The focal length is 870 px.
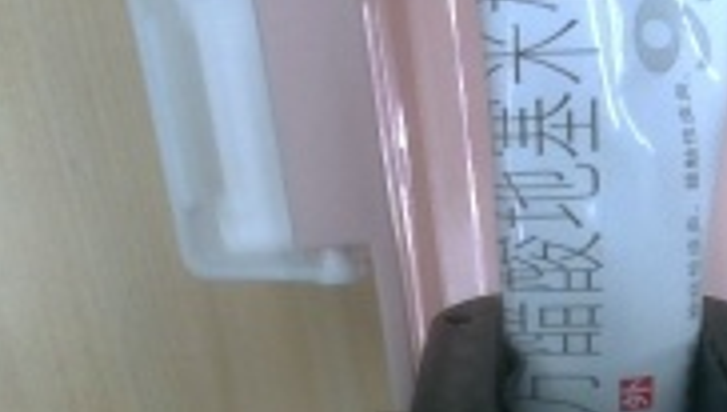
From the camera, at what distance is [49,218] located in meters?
0.23

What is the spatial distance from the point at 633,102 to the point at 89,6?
173 mm

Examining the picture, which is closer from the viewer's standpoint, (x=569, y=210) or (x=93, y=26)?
(x=569, y=210)

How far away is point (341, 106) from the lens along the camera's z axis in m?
0.10

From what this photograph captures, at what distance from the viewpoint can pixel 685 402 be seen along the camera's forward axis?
85 millimetres

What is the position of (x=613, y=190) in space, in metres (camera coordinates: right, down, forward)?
(0.024, -0.002, 0.081)

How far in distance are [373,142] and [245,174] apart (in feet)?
0.10

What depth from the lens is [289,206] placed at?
0.10 meters

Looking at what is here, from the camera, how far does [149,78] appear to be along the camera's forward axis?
12.3cm

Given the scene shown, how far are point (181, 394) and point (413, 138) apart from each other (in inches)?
3.65

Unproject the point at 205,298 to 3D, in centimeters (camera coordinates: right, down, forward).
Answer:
(-4.0, 2.4, 23.5)

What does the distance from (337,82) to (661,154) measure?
1.37 inches

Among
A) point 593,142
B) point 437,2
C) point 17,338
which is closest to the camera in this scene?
point 593,142

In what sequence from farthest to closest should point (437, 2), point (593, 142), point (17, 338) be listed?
1. point (17, 338)
2. point (437, 2)
3. point (593, 142)

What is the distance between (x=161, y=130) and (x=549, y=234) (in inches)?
2.45

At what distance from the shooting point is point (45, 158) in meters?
0.23

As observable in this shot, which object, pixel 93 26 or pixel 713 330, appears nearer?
pixel 713 330

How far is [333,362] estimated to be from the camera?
0.773ft

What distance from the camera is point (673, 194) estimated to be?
0.08 metres

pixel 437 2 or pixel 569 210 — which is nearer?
pixel 569 210

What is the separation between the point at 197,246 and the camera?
12.6 centimetres

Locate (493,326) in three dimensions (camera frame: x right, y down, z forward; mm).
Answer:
(14, 13, 94)
